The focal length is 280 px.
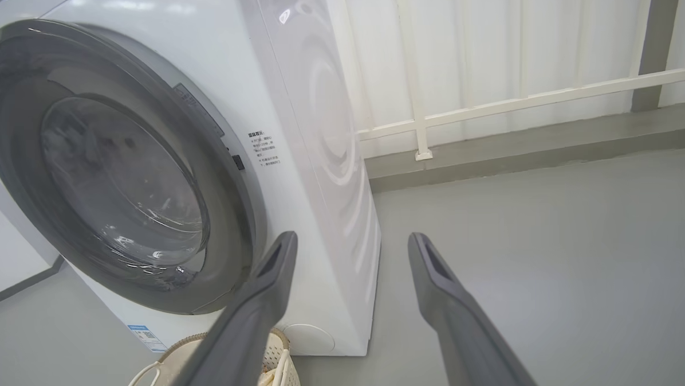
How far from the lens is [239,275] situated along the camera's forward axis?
419 millimetres

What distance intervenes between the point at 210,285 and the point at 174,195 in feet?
0.54

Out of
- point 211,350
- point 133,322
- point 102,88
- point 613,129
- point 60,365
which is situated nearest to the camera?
point 211,350

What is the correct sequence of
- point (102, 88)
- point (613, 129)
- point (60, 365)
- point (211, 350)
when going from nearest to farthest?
point (211, 350) < point (102, 88) < point (60, 365) < point (613, 129)

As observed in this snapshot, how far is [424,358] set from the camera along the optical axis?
54.0 centimetres

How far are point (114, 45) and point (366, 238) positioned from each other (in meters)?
0.57

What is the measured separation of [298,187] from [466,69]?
40.82 inches

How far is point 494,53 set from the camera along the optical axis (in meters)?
1.10

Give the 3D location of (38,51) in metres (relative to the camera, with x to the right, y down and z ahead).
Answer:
(-0.345, -0.161, 0.313)

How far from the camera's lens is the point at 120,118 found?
390 millimetres

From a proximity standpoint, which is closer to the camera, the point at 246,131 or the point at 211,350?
the point at 211,350

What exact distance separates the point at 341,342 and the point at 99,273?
1.594 feet

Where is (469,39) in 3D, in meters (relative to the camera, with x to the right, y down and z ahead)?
(0.478, -0.576, 1.097)

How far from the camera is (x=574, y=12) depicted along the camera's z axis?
0.98 meters

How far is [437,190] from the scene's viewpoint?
1123 millimetres

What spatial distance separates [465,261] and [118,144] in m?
0.79

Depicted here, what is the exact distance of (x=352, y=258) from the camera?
0.56 metres

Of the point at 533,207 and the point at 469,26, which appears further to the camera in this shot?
the point at 469,26

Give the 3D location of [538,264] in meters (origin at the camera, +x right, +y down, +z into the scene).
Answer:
(0.485, 0.175, 0.672)

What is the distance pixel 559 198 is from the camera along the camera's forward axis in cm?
87.7

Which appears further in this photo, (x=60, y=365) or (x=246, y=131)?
(x=60, y=365)

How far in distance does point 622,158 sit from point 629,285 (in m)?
0.65

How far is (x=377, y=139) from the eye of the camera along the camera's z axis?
1364mm
